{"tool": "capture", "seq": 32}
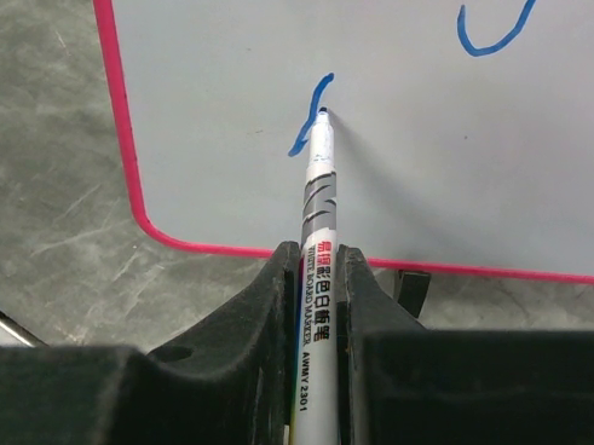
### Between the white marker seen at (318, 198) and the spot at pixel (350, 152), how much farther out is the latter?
59 mm

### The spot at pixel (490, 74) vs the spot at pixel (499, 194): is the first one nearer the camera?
Yes

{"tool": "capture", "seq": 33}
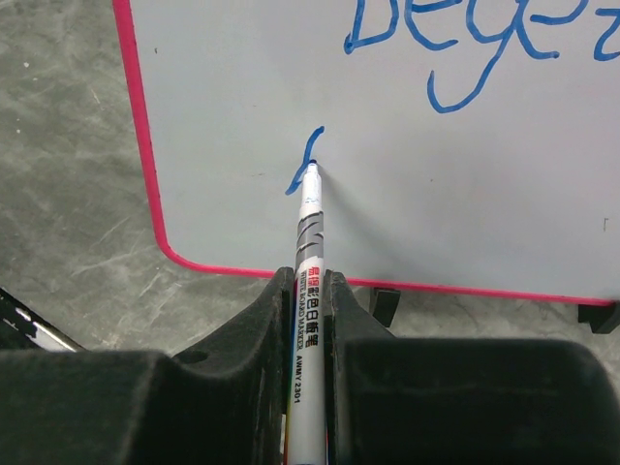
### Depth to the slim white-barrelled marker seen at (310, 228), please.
154 mm

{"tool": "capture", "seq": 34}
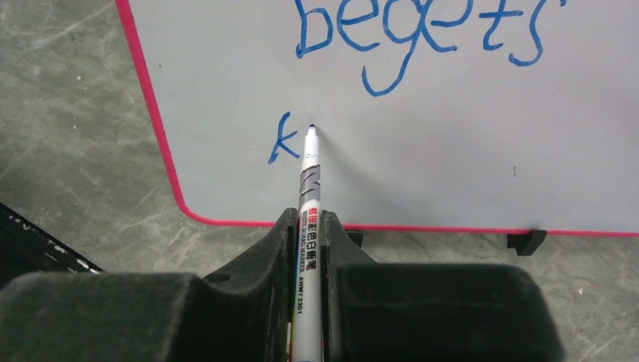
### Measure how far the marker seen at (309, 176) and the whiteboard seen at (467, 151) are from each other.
118 mm

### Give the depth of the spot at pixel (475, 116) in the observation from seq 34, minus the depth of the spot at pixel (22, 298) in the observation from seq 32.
-85 mm

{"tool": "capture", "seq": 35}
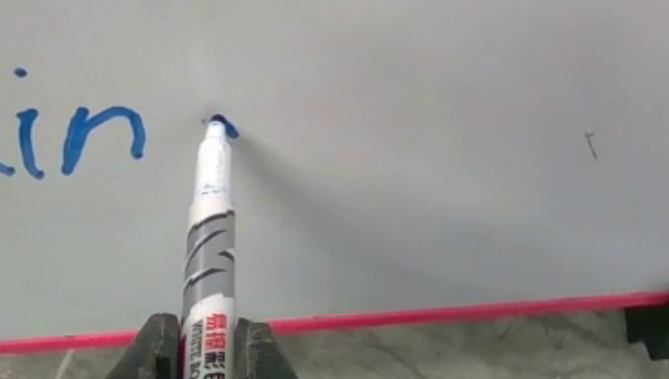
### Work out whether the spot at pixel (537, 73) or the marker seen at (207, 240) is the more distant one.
The spot at pixel (537, 73)

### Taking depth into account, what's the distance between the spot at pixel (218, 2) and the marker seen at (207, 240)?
53 mm

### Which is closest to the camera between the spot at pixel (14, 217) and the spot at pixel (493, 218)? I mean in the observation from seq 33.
The spot at pixel (493, 218)

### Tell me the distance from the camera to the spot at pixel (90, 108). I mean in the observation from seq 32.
288 mm

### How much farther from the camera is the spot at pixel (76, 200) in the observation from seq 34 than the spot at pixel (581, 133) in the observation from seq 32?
75 mm

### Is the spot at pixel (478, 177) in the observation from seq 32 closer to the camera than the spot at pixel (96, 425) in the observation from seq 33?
No

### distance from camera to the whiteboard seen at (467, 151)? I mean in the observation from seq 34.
213 mm

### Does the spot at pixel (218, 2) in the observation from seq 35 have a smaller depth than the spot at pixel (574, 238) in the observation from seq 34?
Yes

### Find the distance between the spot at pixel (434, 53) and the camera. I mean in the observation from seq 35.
190 mm

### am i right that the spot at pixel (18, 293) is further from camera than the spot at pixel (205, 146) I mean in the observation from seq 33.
Yes

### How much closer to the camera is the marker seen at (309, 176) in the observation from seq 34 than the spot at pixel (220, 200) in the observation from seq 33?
58 mm

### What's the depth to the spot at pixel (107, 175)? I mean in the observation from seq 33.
275 mm

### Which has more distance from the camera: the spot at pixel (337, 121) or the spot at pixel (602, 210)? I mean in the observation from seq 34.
The spot at pixel (602, 210)

